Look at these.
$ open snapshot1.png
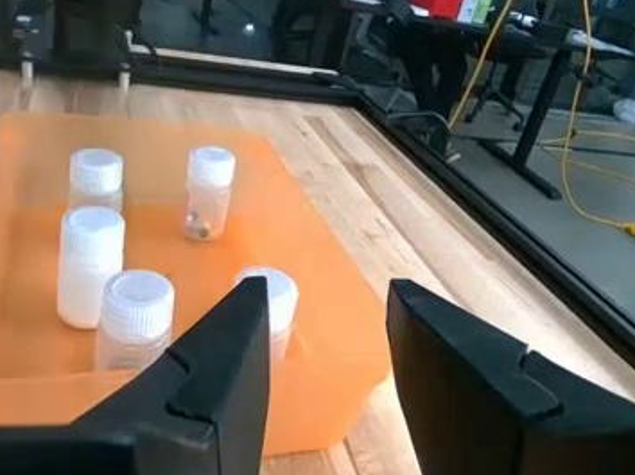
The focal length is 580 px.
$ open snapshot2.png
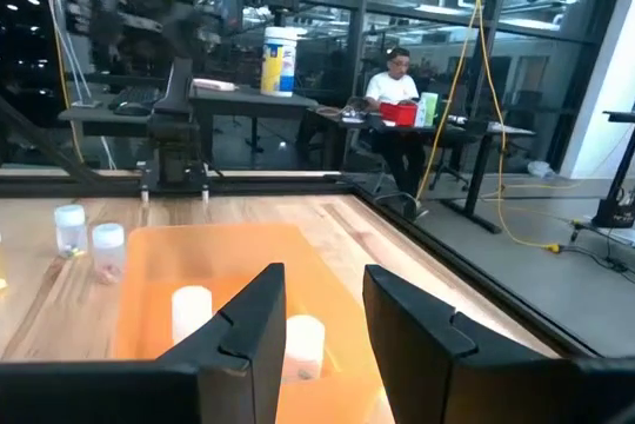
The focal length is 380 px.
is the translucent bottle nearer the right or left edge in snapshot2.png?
Left.
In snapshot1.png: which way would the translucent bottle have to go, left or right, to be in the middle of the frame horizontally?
Right.
